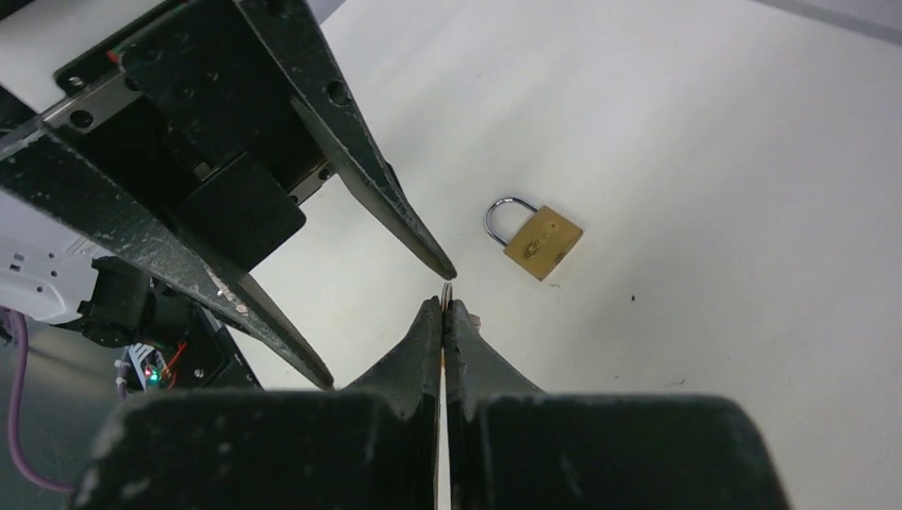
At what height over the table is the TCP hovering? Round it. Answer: 31cm
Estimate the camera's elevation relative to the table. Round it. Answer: 44cm
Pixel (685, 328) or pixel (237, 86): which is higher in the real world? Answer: Pixel (237, 86)
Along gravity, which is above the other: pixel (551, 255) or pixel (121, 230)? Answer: Pixel (121, 230)
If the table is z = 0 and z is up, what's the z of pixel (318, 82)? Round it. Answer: 34cm
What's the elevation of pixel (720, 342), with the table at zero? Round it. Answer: 0cm
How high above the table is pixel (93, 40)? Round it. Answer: 38cm
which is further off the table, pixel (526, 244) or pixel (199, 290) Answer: Pixel (199, 290)
